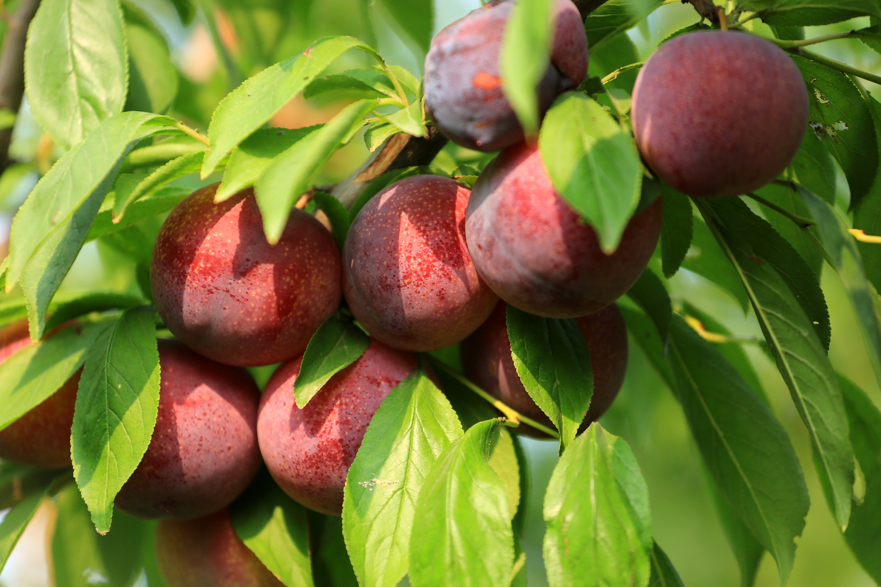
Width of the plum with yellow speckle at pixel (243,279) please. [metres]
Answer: 0.048 m.
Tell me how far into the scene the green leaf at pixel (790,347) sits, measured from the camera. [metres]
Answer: 0.245 m.
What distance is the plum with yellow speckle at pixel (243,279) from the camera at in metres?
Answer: 0.260 m.
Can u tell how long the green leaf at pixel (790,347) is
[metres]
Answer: 0.090 m.
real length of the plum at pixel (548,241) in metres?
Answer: 0.042 m.
